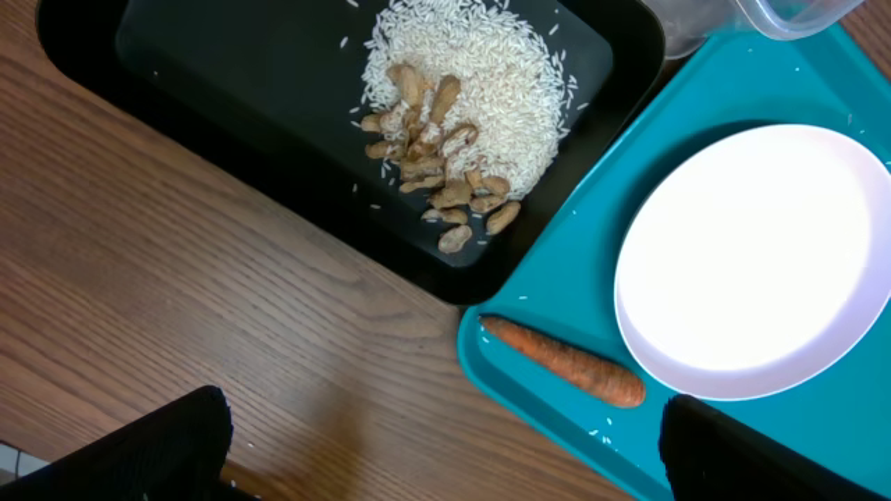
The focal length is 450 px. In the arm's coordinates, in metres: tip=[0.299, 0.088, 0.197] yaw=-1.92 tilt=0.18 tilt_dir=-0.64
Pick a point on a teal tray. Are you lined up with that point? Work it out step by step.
Teal tray: at (756, 81)
Spot straight below the gripper: (430, 217)
Gap right in the picture ≈ 0.197 m
Gap up in the picture ≈ 0.084 m
Picture right, in the arm's axes = (cos(yaw), sin(yaw)) = (cos(-1.92), sin(-1.92)) = (-0.342, -0.940)
Picture up, in the arm's axes = (-sin(yaw), cos(yaw)) = (0.940, -0.342)
Move = gap right · picture right + gap up · picture up = 0.197 · (-0.342, -0.940) + 0.084 · (0.940, -0.342) = (0.012, -0.214) m
Target = tip + move = (0.299, 0.088) + (0.012, -0.214) = (0.311, -0.126) m
Distance to move = √(0.012² + (-0.214)²) = 0.214 m
Lined up (within 0.02 m)? 0.214 ≥ 0.02, so no
